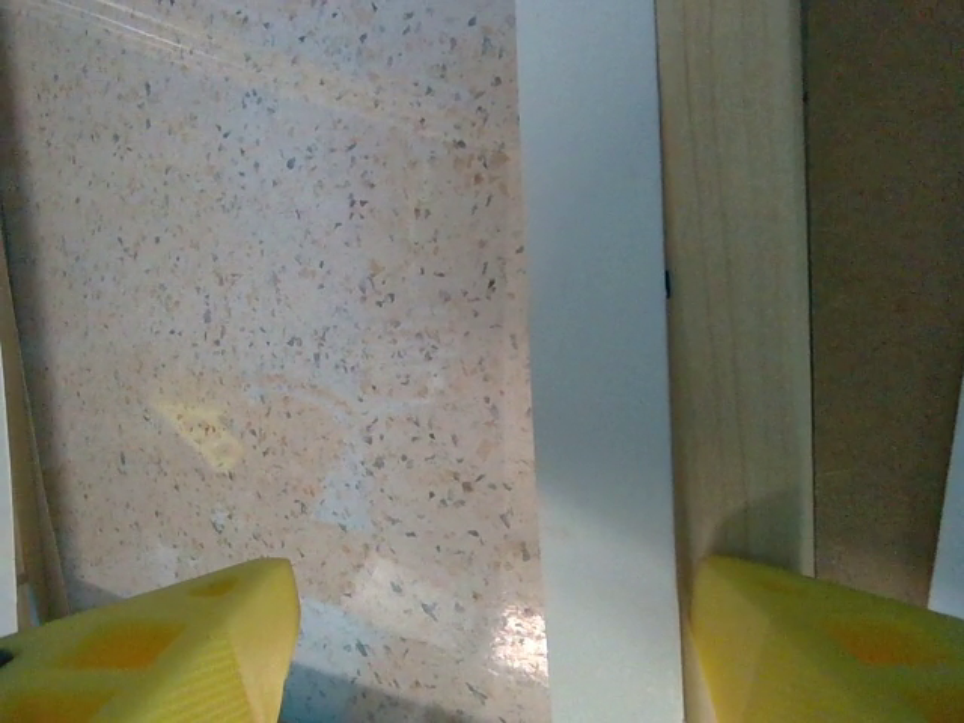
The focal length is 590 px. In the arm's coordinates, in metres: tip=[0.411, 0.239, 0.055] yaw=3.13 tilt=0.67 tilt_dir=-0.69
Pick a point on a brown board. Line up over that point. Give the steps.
Brown board: pixel (881, 226)
Where the gripper would land: (536, 556)
Offset right in the picture ≈ 0.051 m
Offset up in the picture ≈ 0.057 m
Picture right, in the arm's axes = (cos(yaw), sin(yaw)) = (cos(3.13), sin(3.13)) = (-1.000, 0.012)
Picture up, in the arm's axes = (-sin(yaw), cos(yaw)) = (-0.012, -1.000)
Move = offset right × picture right + offset up × picture up = 0.051 × (-1.000, 0.012) + 0.057 × (-0.012, -1.000) = (-0.052, -0.056) m
Goal = tip + move = (0.411, 0.239) + (-0.052, -0.056) = (0.359, 0.183) m
Length of the move = √((-0.052)² + (-0.056)²) = 0.076 m
Lined up before moving (within 0.02 m)? 0.076 ≥ 0.02, so no
